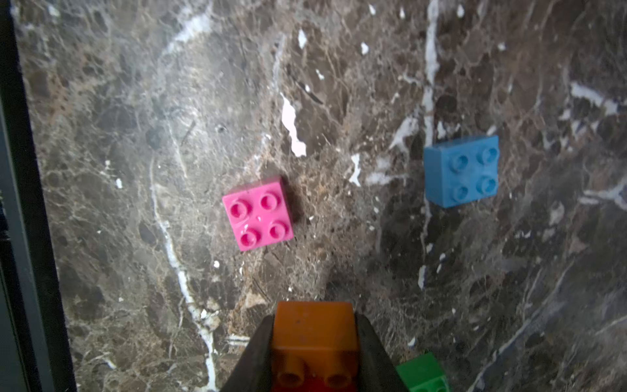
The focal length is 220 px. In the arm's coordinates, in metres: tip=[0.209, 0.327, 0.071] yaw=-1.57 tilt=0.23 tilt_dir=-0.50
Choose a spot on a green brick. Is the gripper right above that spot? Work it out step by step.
Green brick: pixel (424, 373)
Spot straight below the gripper: (311, 327)
Error right in the picture: about 0.096 m
Error up in the picture: about -0.094 m
Picture right, in the arm's axes = (cos(yaw), sin(yaw)) = (cos(-1.57), sin(-1.57)) = (0.001, -1.000)
Picture up, in the arm's axes = (-sin(yaw), cos(yaw)) = (1.000, 0.001)
Move = error right * picture right + error up * picture up = 0.096 * (0.001, -1.000) + (-0.094) * (1.000, 0.001) = (-0.094, -0.096) m
Goal = tip + move = (0.209, 0.327) + (-0.094, -0.096) = (0.115, 0.231) m
Distance to move = sqrt((-0.094)^2 + (-0.096)^2) = 0.134 m
Lined up (within 0.02 m)? 0.134 >= 0.02, so no
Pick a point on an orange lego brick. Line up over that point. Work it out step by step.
Orange lego brick: pixel (315, 331)
Spot straight below the gripper: (311, 327)
Error right in the picture: about 0.000 m
Error up in the picture: about 0.011 m
Picture right, in the arm's axes = (cos(yaw), sin(yaw)) = (cos(-1.57), sin(-1.57)) = (0.001, -1.000)
Picture up, in the arm's axes = (-sin(yaw), cos(yaw)) = (1.000, 0.001)
Move = error right * picture right + error up * picture up = 0.000 * (0.001, -1.000) + 0.011 * (1.000, 0.001) = (0.011, 0.000) m
Goal = tip + move = (0.209, 0.327) + (0.011, 0.000) = (0.220, 0.327) m
Distance to move = sqrt(0.011^2 + 0.000^2) = 0.011 m
Lined up to begin with (within 0.02 m)? 0.011 < 0.02, so yes
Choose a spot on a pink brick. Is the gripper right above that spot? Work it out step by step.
Pink brick: pixel (258, 213)
Spot straight below the gripper: (311, 327)
Error right in the picture: about -0.025 m
Error up in the picture: about 0.036 m
Picture right, in the arm's axes = (cos(yaw), sin(yaw)) = (cos(-1.57), sin(-1.57)) = (0.001, -1.000)
Picture up, in the arm's axes = (-sin(yaw), cos(yaw)) = (1.000, 0.001)
Move = error right * picture right + error up * picture up = -0.025 * (0.001, -1.000) + 0.036 * (1.000, 0.001) = (0.036, 0.025) m
Goal = tip + move = (0.209, 0.327) + (0.036, 0.025) = (0.245, 0.352) m
Distance to move = sqrt(0.036^2 + 0.025^2) = 0.044 m
Lined up (within 0.02 m)? 0.044 >= 0.02, so no
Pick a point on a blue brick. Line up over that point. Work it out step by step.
Blue brick: pixel (461, 171)
Spot straight below the gripper: (311, 327)
Error right in the picture: about 0.085 m
Error up in the picture: about 0.058 m
Picture right, in the arm's axes = (cos(yaw), sin(yaw)) = (cos(-1.57), sin(-1.57)) = (0.001, -1.000)
Picture up, in the arm's axes = (-sin(yaw), cos(yaw)) = (1.000, 0.001)
Move = error right * picture right + error up * picture up = 0.085 * (0.001, -1.000) + 0.058 * (1.000, 0.001) = (0.058, -0.085) m
Goal = tip + move = (0.209, 0.327) + (0.058, -0.085) = (0.267, 0.242) m
Distance to move = sqrt(0.058^2 + (-0.085)^2) = 0.103 m
Lined up to begin with (within 0.02 m)? 0.103 >= 0.02, so no
